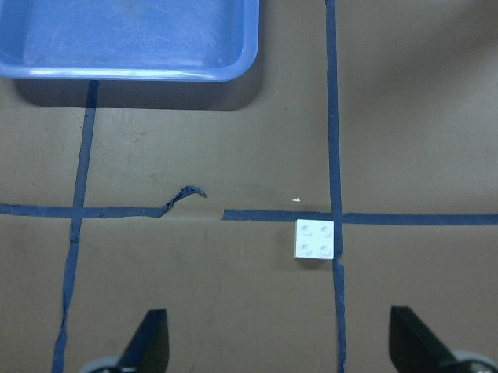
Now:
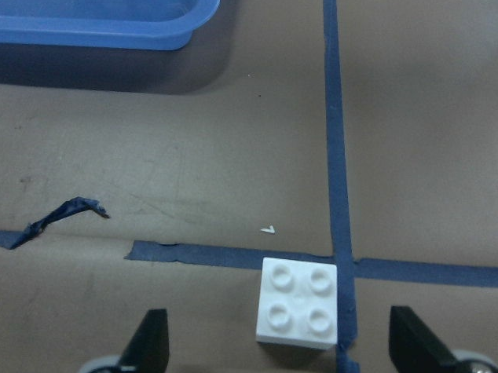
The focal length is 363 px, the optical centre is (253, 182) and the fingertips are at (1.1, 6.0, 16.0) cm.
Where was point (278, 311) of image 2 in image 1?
[305, 246]
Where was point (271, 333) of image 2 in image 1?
[302, 255]
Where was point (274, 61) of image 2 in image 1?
[293, 81]
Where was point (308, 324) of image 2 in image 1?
[319, 251]
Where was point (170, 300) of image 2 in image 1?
[248, 240]
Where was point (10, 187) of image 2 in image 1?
[146, 181]
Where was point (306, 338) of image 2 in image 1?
[319, 257]
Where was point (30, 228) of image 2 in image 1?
[166, 206]
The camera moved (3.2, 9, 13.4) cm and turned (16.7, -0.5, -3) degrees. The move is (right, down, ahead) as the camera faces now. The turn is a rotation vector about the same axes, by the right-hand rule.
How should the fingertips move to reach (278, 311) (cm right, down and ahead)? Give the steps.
Match in image 1: (305, 246)
Lens distortion: small
With the camera's turn undone = (305, 246) rotated by (-16.7, 0.5, 3) degrees = (307, 368)
Shift in y = 368 - 311 = 57 px
Pixels from centre = 368 - 182 = 186 px
Depth = (focal length * move down - pixels from centre * move ahead) / shift = (363 * 9 - 186 * 13.4) / 57 = (3267 - 2492.4) / 57 = 774.6 / 57 = 13.6 cm
Right of the camera = (x - centre x) * depth / focal length = (278 - 253) * 13.6 / 363 = 0.9 cm
Down from the camera = (y - centre y) * depth / focal length = (311 - 182) * 13.6 / 363 = 4.8 cm
From the fingertips = (right, down, depth) - fingertips = (0.9, 4.8, 13.6) - (1.1, 6.0, 16.0) = (-0.2, -1.2, -2.4) cm
Between the fingers? maybe
